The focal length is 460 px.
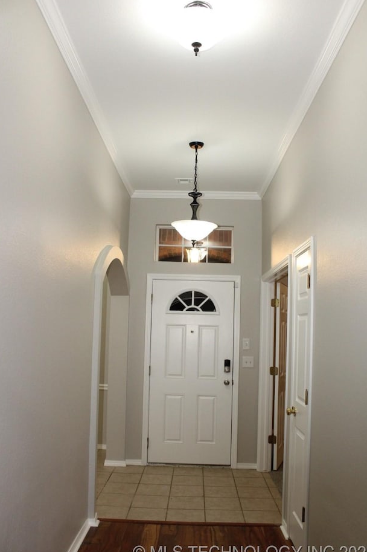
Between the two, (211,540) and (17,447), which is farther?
(211,540)

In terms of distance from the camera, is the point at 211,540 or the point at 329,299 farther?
the point at 211,540

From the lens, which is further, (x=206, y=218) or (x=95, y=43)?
(x=206, y=218)

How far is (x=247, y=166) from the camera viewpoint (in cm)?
427

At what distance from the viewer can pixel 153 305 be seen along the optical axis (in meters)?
5.12

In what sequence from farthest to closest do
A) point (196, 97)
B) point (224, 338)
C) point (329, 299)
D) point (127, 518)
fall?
point (224, 338) → point (127, 518) → point (196, 97) → point (329, 299)

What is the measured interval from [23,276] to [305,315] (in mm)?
1809

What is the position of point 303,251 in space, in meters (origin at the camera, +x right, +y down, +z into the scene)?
(0.79, -0.16, 3.04)

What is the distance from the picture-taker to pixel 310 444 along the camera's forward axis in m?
2.66

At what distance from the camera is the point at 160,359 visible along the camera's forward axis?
5.08 metres

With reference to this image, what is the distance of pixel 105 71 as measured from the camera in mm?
2720

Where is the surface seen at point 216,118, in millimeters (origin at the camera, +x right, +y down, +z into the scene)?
(234, -1117, 3306)

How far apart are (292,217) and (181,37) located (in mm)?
1728

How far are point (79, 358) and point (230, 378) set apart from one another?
7.98 feet

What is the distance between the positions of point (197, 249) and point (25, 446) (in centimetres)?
266

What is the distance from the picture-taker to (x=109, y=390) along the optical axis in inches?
196

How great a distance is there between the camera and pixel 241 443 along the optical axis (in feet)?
16.2

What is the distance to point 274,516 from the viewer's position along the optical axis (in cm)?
369

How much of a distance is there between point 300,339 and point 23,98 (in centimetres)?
222

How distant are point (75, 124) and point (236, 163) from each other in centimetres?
182

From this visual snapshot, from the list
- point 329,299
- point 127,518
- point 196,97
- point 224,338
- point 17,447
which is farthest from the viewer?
point 224,338

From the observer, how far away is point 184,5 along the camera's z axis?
213cm

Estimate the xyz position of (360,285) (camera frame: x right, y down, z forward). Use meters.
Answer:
(0.74, 0.04, 1.93)
